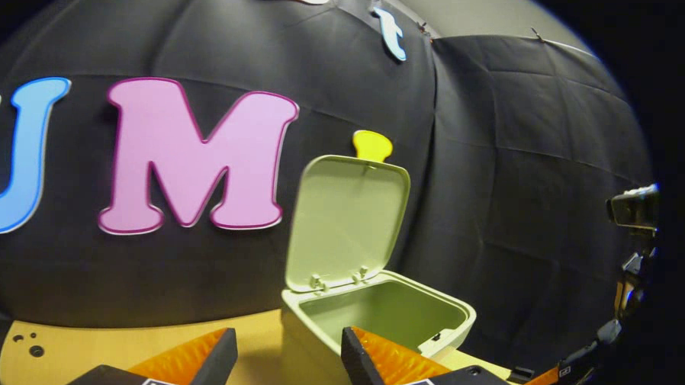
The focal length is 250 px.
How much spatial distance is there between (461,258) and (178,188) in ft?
2.90

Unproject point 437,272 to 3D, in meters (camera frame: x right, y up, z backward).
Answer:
(0.370, -0.319, -0.822)

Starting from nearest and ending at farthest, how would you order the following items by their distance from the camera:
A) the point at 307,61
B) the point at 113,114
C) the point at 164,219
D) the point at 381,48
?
1. the point at 113,114
2. the point at 164,219
3. the point at 307,61
4. the point at 381,48

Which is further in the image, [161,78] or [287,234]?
[287,234]

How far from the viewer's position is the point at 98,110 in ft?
0.74

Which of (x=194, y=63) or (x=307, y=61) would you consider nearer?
(x=194, y=63)

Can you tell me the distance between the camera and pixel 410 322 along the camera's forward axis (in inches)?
12.96

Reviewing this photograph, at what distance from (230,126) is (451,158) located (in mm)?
768

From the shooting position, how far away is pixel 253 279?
0.51 meters

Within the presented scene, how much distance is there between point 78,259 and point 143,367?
43.6 centimetres

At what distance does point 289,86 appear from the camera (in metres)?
0.48

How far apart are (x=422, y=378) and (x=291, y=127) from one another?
0.50 meters

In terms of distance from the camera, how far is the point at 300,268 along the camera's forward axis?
295 mm

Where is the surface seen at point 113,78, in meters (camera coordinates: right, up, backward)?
(-0.357, 0.247, -0.229)

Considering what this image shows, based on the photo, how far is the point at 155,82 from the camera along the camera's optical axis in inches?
11.34

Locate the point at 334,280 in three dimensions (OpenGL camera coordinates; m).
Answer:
(-0.008, -0.145, -0.333)

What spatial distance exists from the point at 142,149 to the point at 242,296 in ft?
1.46

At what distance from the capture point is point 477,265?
74.7cm

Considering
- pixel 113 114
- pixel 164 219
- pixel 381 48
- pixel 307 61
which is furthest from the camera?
pixel 381 48

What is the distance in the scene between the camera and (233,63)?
38.5cm

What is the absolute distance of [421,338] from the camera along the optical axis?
0.30 meters

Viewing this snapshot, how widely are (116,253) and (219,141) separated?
12.38 inches

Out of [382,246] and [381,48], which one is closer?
[382,246]
